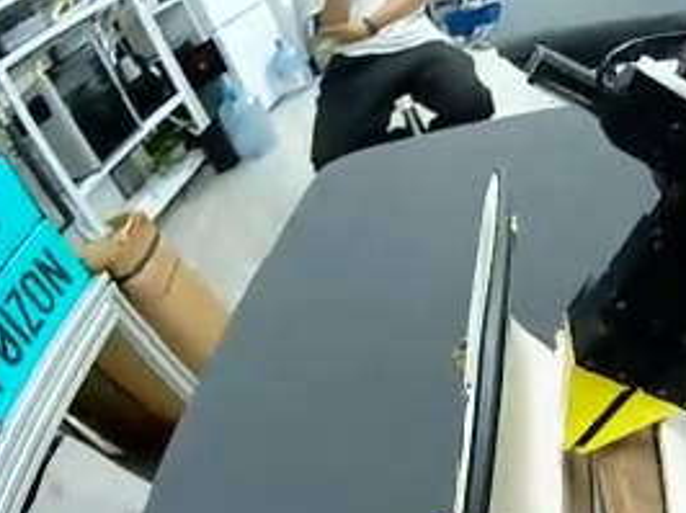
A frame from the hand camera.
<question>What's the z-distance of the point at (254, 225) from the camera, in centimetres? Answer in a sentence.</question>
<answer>Relative to the camera, the point at (254, 225) sits at a depth of 286.3 cm.</answer>
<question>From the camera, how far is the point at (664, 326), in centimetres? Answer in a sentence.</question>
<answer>From the lens, the point at (664, 326) is about 13.0 cm away.</answer>
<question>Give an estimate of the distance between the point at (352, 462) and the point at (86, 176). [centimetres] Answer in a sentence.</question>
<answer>In the real scene, the point at (352, 462) and the point at (86, 176) are separated by 308.8 cm, point to point.</answer>
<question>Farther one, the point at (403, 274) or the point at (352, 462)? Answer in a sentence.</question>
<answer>Seen from the camera, of the point at (403, 274) and the point at (352, 462) the further one is the point at (403, 274).</answer>
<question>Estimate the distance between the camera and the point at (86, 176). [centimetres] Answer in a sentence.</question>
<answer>In this image, the depth of the point at (86, 176) is roughly 297.0 cm.</answer>
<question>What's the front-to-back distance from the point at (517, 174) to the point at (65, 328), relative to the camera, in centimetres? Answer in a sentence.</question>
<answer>Seen from the camera, the point at (65, 328) lies further off than the point at (517, 174) by about 32.1 cm.</answer>
